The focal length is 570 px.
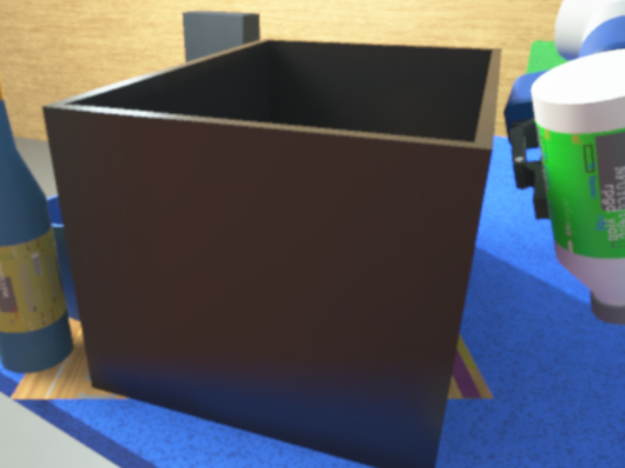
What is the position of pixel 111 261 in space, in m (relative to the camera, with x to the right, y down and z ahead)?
(-0.135, 0.019, 0.371)

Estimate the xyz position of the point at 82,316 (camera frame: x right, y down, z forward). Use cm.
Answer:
(-16.8, 6.1, 40.1)

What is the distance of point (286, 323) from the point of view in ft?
1.143

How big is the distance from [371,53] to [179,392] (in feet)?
1.380

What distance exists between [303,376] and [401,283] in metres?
0.096

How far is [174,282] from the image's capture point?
0.362 m

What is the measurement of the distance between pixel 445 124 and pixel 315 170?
379mm

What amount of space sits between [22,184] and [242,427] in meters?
0.235

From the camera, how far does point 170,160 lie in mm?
326

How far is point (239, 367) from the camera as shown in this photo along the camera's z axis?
0.375 meters

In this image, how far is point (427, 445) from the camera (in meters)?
0.354

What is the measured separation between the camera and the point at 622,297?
0.327 m

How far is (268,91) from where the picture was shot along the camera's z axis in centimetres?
68.3

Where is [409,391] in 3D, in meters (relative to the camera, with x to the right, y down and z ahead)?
(0.058, 0.094, 0.342)

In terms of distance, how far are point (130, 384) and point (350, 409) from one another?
16.9 cm

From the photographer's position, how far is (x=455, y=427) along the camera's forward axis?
0.414 metres

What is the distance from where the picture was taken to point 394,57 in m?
0.628
